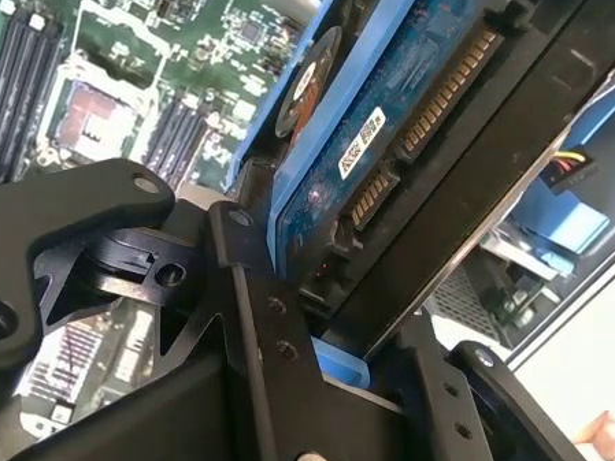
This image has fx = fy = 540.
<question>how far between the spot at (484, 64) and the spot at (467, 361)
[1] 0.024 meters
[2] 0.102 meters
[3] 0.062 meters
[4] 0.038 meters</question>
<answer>[3] 0.062 meters</answer>
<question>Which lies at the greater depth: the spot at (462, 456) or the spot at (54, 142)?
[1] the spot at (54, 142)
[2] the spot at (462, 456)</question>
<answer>[1] the spot at (54, 142)</answer>
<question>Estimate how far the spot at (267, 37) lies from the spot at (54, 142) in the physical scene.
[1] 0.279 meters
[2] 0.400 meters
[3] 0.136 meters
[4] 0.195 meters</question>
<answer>[4] 0.195 meters</answer>
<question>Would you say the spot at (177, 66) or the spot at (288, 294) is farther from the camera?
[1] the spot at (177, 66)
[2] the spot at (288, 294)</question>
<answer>[1] the spot at (177, 66)</answer>
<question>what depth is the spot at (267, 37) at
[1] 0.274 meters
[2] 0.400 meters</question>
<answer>[2] 0.400 meters</answer>
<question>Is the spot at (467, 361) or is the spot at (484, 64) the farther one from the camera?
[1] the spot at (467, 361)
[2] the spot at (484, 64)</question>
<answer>[1] the spot at (467, 361)</answer>
